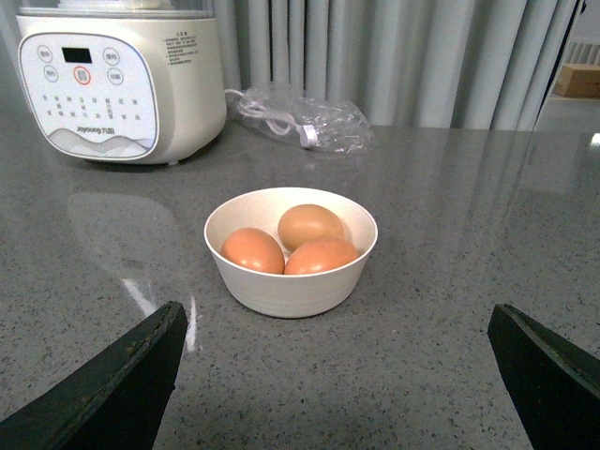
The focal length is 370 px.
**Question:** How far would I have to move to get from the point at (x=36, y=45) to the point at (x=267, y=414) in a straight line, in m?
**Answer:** Approx. 0.425 m.

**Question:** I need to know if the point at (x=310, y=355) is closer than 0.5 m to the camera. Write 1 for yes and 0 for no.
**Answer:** 1

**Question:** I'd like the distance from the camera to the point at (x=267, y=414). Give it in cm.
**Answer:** Approx. 19.0 cm.

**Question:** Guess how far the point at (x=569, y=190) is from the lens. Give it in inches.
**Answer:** Approx. 17.1 in.

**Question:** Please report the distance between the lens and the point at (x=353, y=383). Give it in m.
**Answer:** Approx. 0.206 m.

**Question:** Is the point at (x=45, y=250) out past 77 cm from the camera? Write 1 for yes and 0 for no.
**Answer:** 0

